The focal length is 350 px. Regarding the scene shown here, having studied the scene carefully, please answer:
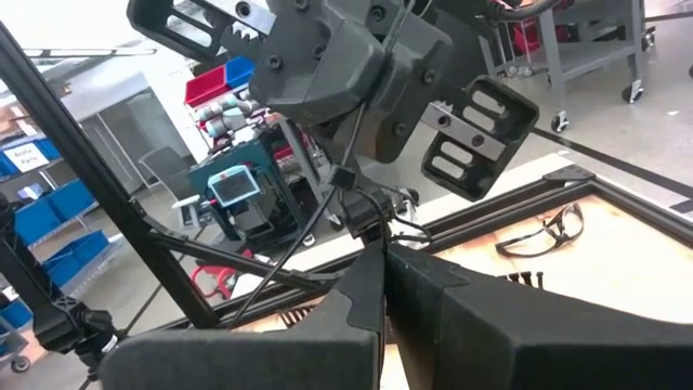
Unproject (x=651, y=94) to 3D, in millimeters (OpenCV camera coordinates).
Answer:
(2237, -756, 2565)

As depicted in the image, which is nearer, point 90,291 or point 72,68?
point 90,291

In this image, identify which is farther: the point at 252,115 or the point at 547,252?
the point at 252,115

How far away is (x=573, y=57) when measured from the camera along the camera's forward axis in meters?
2.809

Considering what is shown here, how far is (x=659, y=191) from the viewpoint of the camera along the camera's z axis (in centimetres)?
171.2

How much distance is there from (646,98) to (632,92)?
3.81 inches

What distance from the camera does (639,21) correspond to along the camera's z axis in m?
2.527

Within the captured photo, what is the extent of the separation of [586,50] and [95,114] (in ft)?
17.701

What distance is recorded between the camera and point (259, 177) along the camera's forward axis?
8.174 ft

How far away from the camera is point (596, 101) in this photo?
284.8cm

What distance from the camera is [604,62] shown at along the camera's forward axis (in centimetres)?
260.0

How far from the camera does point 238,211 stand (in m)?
2.655

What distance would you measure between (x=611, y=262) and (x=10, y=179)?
4.372 m

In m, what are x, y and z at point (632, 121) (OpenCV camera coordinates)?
(1.934, -0.512, 2.360)

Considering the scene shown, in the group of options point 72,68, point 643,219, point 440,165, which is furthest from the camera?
point 72,68

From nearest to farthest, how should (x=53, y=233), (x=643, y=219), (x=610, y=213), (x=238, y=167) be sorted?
1. (x=643, y=219)
2. (x=610, y=213)
3. (x=238, y=167)
4. (x=53, y=233)

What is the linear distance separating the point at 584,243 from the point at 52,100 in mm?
793

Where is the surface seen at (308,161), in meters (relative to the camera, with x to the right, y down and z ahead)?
(-0.304, -0.268, 2.677)

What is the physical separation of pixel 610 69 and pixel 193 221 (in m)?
4.011

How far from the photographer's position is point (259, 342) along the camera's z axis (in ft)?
0.110

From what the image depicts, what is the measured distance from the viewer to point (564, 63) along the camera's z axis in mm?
2790

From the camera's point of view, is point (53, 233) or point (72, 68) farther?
point (72, 68)

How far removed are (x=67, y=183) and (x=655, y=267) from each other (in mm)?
4487
